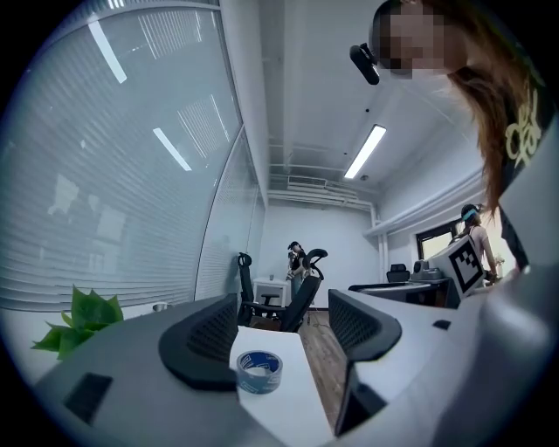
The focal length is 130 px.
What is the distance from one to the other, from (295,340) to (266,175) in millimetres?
2902

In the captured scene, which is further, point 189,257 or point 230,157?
point 230,157

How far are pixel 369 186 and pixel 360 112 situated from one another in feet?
6.98

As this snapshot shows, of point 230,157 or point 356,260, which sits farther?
point 356,260

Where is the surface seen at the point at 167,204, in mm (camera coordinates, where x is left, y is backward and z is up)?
(506, -472, 89)

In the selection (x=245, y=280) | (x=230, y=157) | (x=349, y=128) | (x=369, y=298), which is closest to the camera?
(x=369, y=298)

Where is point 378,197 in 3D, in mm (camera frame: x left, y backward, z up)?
(-2739, -3182, 764)

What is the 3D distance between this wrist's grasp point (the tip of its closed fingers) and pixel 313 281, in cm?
78.4

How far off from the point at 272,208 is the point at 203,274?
272.7cm

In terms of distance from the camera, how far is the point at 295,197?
317.0 cm

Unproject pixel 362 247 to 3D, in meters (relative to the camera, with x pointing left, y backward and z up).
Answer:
(-2.161, -3.144, -0.606)

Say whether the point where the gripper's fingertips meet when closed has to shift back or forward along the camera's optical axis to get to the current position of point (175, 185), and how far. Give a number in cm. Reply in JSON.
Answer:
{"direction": "forward", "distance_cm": 39.4}

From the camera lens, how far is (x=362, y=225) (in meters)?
3.35

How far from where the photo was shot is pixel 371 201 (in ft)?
10.77

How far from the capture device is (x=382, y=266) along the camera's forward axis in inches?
107.71

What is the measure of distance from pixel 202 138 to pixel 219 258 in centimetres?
92.8

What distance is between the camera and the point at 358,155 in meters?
1.85

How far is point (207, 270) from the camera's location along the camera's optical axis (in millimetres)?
867

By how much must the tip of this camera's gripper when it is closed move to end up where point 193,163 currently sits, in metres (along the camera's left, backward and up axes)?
(0.490, -0.495, 0.389)

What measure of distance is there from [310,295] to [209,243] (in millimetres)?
762

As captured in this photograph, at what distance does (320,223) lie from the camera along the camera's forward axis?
330.7 cm

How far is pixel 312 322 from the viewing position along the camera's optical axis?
2.13 meters

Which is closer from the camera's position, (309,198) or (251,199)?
(251,199)

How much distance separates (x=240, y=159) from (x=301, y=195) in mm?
1995

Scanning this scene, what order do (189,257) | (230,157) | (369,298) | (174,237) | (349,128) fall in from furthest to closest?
(349,128)
(230,157)
(189,257)
(174,237)
(369,298)

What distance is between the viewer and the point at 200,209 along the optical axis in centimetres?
73.8

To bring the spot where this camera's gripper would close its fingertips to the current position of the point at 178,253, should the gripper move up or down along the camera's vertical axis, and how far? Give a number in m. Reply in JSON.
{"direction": "down", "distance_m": 0.095}
